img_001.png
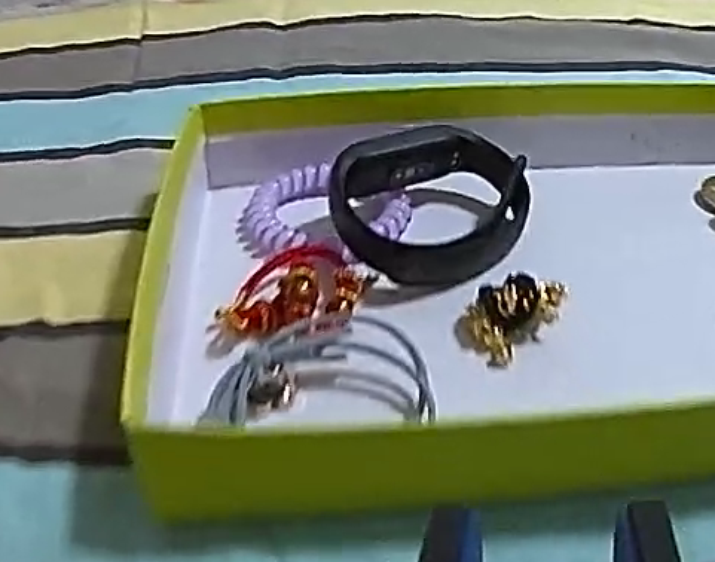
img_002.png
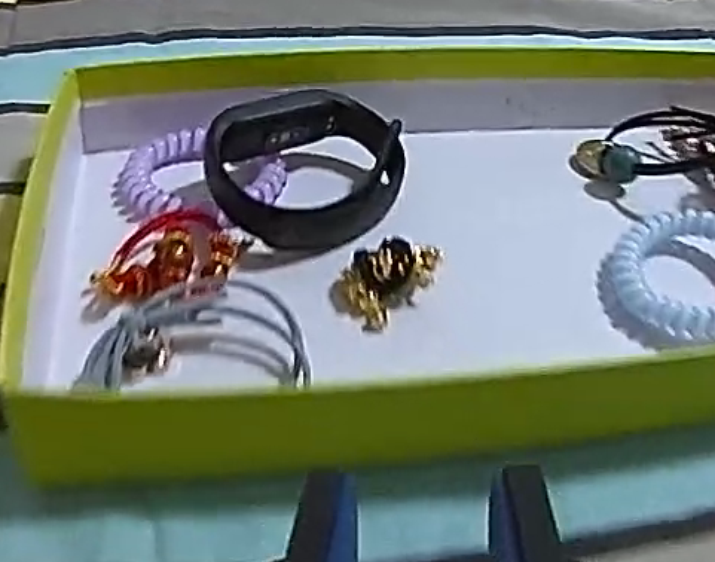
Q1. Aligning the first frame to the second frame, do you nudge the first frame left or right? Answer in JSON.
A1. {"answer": "left"}

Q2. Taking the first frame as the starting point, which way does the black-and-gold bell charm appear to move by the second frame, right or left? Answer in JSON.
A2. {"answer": "left"}

